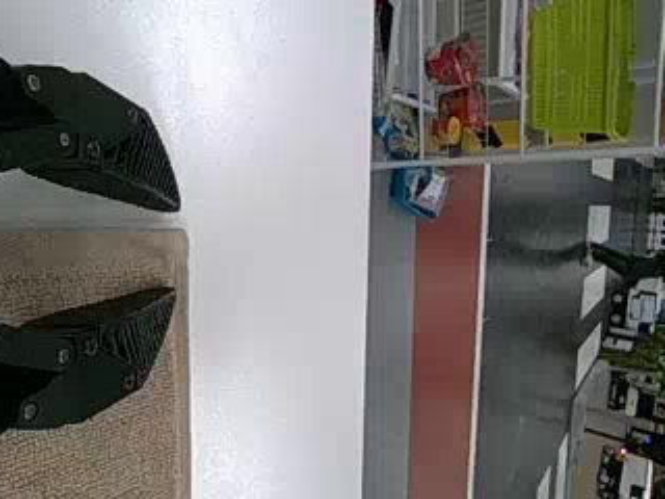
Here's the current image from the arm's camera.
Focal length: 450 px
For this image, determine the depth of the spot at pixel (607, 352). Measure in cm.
750.4 cm

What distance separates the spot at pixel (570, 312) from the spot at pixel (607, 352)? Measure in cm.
310.5 cm

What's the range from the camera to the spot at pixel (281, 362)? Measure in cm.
26.7 cm

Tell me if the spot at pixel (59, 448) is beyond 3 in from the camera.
yes

